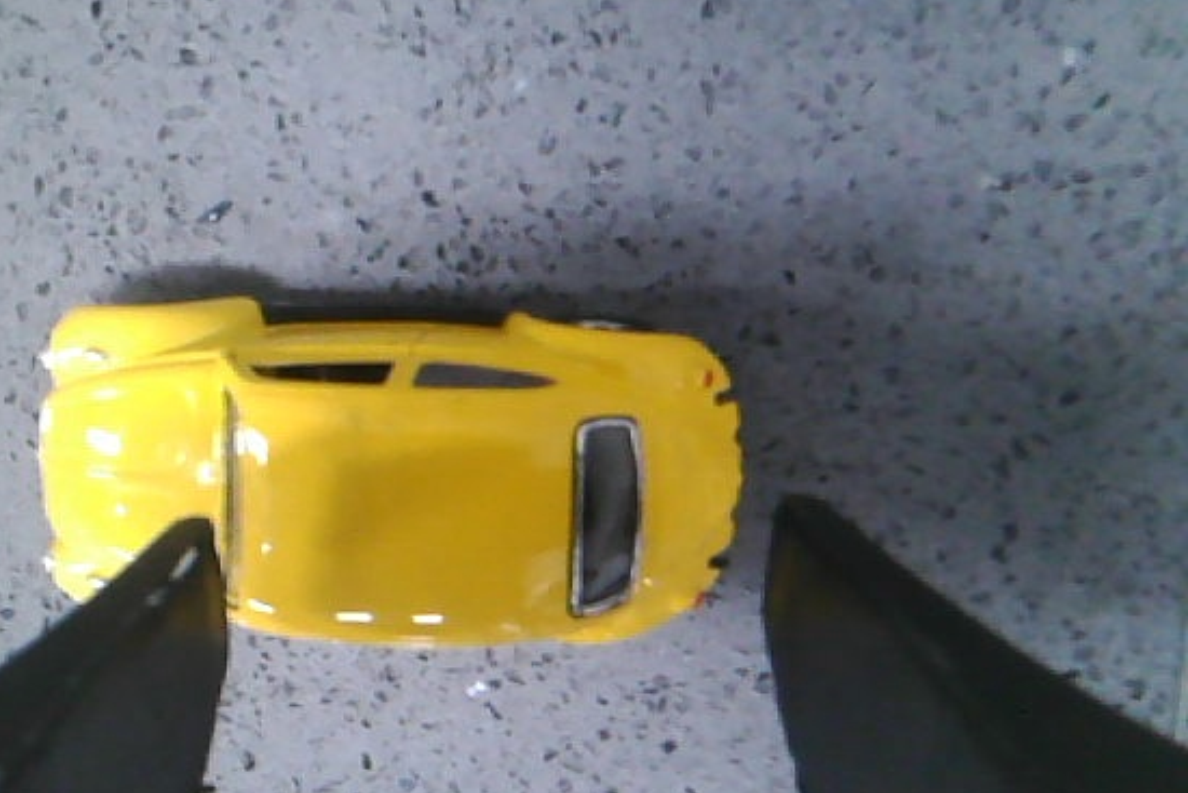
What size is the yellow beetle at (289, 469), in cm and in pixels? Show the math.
Physical size ≈ 10.0 cm
Opposite edges: (41, 457), (738, 491)
Apparent size = √((738 − 41)² + (491 − 457)²) = 698 px
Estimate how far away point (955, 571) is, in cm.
16.8
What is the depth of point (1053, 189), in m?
0.161
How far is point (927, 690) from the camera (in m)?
0.078
